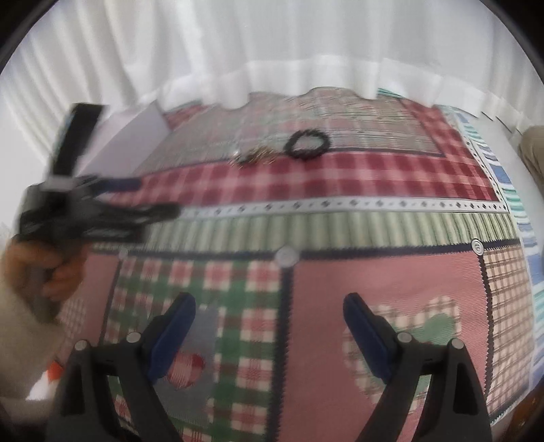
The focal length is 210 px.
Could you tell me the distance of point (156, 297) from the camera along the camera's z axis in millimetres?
216

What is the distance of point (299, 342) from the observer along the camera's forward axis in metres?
0.166

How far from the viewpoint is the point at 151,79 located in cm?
39.7

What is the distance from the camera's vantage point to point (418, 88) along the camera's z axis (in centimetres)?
29.0

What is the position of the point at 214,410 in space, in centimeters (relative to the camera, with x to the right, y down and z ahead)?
(-5.2, 16.8, 14.2)

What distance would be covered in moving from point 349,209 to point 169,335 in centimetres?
21.1

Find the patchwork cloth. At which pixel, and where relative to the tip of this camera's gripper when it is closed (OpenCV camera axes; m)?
[340,218], offset (0.078, -0.055, 0.090)

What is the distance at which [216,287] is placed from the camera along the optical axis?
0.684ft

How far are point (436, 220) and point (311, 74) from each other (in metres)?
0.395

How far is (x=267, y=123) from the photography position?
34.8 centimetres

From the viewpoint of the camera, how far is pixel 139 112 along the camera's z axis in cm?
32.5

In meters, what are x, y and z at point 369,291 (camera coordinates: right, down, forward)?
(0.094, 0.053, 0.175)

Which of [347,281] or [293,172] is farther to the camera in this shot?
[293,172]

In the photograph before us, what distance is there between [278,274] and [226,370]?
10.8 cm

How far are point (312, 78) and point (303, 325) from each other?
484 millimetres

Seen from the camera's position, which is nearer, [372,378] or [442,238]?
[372,378]

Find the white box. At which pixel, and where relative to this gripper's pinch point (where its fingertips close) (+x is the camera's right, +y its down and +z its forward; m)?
[133,143], offset (-0.288, -0.230, 0.214)

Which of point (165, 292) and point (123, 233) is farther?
point (165, 292)

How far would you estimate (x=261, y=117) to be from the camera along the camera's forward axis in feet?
1.191
